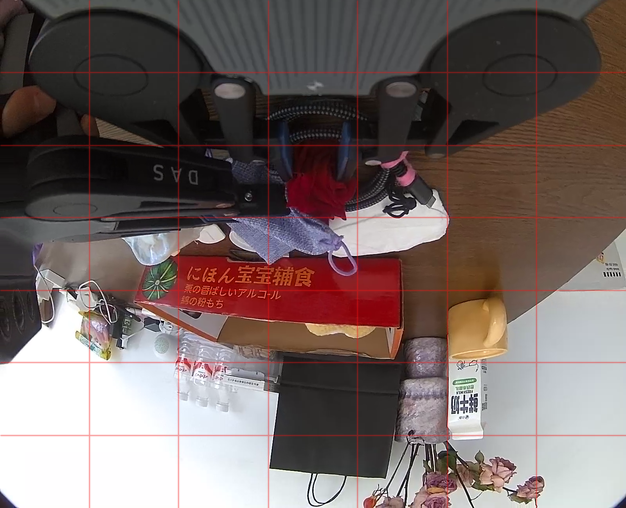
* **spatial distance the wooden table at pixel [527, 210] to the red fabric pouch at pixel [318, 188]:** 18 centimetres.
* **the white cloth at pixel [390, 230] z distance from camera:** 22 centimetres.
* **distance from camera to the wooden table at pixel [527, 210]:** 20 centimetres.
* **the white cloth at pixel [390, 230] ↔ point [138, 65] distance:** 21 centimetres.
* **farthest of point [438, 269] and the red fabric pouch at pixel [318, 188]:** Point [438, 269].
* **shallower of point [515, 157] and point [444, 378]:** Point [515, 157].
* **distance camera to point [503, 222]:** 22 centimetres.
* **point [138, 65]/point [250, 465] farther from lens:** Point [250, 465].
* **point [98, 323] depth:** 76 centimetres.
